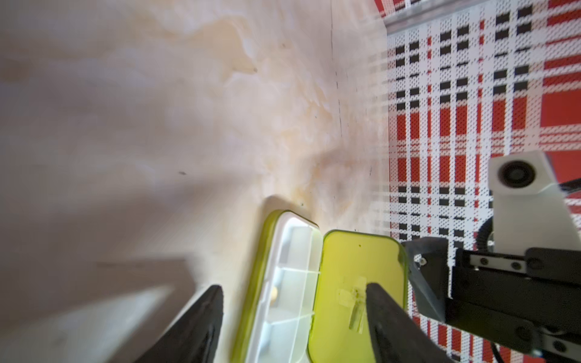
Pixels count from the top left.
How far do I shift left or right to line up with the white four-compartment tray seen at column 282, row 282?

left by 0.008 m

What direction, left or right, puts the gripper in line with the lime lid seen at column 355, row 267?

right

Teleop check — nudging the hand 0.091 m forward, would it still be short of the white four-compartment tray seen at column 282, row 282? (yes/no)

no

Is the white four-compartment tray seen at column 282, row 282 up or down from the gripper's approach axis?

down

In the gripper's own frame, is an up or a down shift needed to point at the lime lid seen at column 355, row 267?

down

